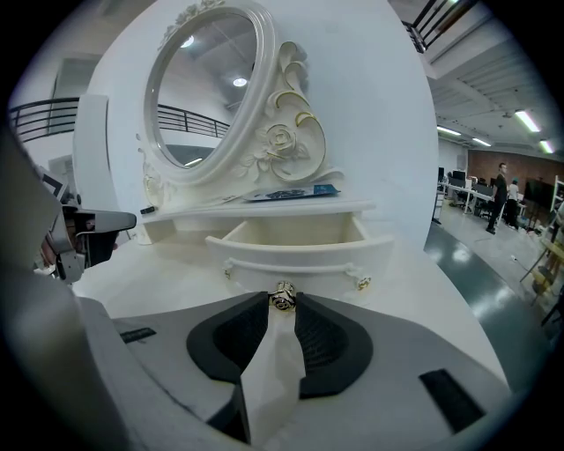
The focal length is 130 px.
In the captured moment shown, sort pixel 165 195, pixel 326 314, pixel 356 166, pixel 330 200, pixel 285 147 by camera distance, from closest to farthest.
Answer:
pixel 326 314
pixel 330 200
pixel 285 147
pixel 356 166
pixel 165 195

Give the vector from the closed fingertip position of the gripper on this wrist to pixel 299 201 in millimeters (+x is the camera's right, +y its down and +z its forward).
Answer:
(28, -81, 52)

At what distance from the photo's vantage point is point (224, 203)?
0.21 metres

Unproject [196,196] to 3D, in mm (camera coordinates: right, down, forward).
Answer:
(-240, -79, 334)

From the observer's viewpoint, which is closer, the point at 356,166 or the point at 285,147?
the point at 285,147

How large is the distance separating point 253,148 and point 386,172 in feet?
0.96

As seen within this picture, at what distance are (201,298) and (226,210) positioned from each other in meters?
0.13

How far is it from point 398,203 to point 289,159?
27.6 centimetres

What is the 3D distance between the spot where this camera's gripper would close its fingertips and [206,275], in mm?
148

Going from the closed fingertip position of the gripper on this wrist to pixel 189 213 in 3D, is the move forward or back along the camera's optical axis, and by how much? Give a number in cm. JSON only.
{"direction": "forward", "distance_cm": 10.3}

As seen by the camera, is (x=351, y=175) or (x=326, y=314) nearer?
(x=326, y=314)

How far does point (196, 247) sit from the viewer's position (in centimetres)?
27.7

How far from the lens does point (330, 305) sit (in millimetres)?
79

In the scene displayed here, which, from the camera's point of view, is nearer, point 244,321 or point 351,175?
point 244,321

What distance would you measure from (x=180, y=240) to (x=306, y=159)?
0.39 meters

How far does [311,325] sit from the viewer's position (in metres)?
0.07

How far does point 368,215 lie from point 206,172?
403mm

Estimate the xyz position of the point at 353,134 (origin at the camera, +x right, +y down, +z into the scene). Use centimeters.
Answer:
(14.7, -18.6, 22.3)

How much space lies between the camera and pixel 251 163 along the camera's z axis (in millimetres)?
263

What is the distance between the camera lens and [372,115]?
0.20 m

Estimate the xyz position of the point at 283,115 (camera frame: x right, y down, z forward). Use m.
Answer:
(0.002, -0.206, 0.210)

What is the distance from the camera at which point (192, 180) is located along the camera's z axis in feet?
0.99

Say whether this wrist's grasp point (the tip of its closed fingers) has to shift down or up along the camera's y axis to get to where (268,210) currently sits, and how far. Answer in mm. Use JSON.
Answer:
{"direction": "up", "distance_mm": 70}

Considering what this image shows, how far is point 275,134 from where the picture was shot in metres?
0.21

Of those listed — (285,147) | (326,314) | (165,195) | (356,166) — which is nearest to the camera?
(326,314)

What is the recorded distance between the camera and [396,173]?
0.766 ft

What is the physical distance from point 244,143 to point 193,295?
0.941 feet
